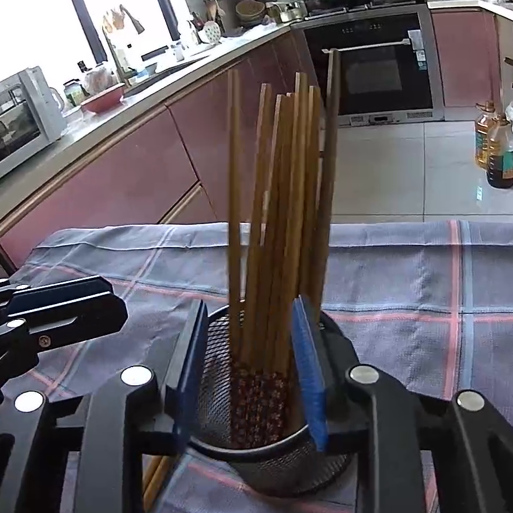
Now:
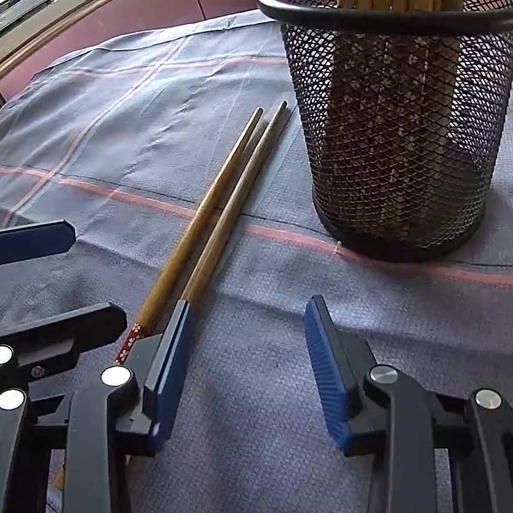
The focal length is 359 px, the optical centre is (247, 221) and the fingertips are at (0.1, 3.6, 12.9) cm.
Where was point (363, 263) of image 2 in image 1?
[259, 497]
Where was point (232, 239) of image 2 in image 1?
[172, 476]
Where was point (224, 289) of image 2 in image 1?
[172, 502]
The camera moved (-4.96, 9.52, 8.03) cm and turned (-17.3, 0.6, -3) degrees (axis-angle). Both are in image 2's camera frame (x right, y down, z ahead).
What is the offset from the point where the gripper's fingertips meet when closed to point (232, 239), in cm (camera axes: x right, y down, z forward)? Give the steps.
Same point in image 1: (172, 476)
Lens distortion: too large to triangulate
Depth by eye ≈ 16.3 cm
Right of the camera = (x − centre x) × depth ÷ focal length = (232 − 247) × 16.3 ÷ 359 = -0.7 cm
Down from the camera = (y − centre y) × depth ÷ focal length = (239 − 221) × 16.3 ÷ 359 = 0.8 cm
Offset = (right, down, depth) − fingertips = (-0.7, 0.8, 16.3) − (0.1, 3.6, 12.9) = (-0.8, -2.8, 3.4) cm
Would closing now pinch that exact spot? no
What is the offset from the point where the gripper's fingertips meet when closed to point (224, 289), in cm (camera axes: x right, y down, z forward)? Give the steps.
Same point in image 1: (172, 502)
Lens distortion: too large to triangulate
Depth by eye ≈ 14.7 cm
Right of the camera = (x − centre x) × depth ÷ focal length = (224 − 247) × 14.7 ÷ 359 = -0.9 cm
Down from the camera = (y − centre y) × depth ÷ focal length = (289 − 221) × 14.7 ÷ 359 = 2.8 cm
Offset = (right, down, depth) − fingertips = (-0.9, 2.8, 14.7) − (0.1, 3.6, 12.9) = (-1.0, -0.8, 1.8) cm
Would closing now pinch that exact spot? no
